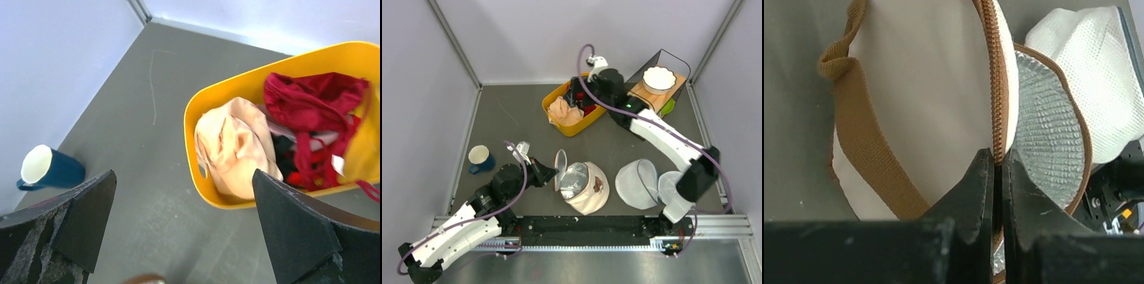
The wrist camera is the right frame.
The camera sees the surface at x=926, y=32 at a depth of 6 in.
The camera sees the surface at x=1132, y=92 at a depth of 15 in.
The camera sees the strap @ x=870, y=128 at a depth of 7 in.
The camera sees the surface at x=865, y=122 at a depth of 7 in.
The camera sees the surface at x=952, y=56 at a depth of 6 in.
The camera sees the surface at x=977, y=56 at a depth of 5 in.
